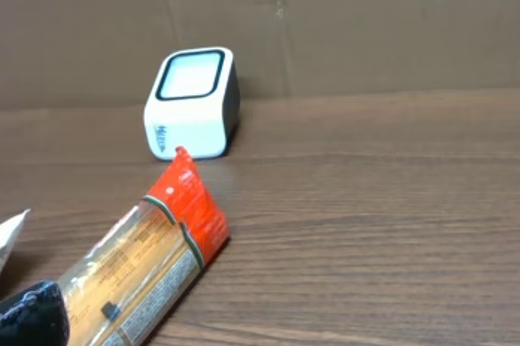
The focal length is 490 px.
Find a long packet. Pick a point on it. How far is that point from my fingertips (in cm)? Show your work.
Where the fingertips would meet: pixel (295, 310), depth ≈ 9.5 cm
Long packet: pixel (137, 270), depth ≈ 30.7 cm
Ahead = object depth - fingertip depth = 30.7 - 9.5 = 21.2 cm
Right of the fingertips ≈ -10.1 cm
Down from the fingertips ≈ 5.3 cm
Straight-line distance = √(ahead² + right² + down²) = √(21.2² + (-10.1)² + 5.3²) = 24.1 cm
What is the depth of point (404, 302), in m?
0.320
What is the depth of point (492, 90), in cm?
59.3
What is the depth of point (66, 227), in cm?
45.4
